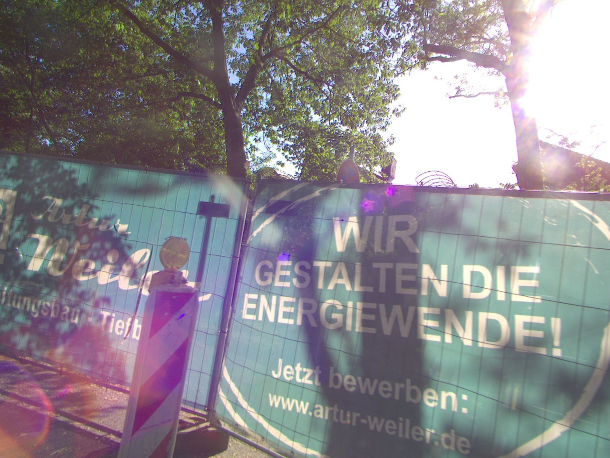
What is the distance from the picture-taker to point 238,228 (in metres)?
2.98

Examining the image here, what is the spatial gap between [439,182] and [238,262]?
999 inches

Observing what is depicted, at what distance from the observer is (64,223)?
11.4 ft

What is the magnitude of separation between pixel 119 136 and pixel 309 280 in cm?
1418

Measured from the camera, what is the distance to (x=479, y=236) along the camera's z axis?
2.06 metres

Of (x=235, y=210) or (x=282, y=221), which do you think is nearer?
(x=282, y=221)

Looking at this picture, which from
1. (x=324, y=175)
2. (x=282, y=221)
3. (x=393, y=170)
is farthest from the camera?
(x=393, y=170)

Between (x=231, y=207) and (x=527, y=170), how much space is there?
20.2 ft

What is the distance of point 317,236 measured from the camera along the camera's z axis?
258cm

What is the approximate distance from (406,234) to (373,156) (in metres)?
4.85

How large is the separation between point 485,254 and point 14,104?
18825mm

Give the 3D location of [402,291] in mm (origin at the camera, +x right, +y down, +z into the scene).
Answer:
(578, 357, 2209)

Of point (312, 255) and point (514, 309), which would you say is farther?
point (312, 255)

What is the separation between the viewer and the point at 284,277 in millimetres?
2628

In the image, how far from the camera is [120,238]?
3283 millimetres

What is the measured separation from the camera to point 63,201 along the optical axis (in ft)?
11.4

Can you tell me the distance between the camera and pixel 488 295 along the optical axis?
1970mm

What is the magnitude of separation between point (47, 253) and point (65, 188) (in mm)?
597

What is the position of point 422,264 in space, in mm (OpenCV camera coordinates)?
(693, 202, 2192)

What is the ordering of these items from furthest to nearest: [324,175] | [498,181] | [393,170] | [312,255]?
[393,170], [498,181], [324,175], [312,255]

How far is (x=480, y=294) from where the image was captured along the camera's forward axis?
202cm

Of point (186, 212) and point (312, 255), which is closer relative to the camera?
point (312, 255)

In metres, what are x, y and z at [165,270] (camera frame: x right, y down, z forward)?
(-1.12, 0.33, 3.06)
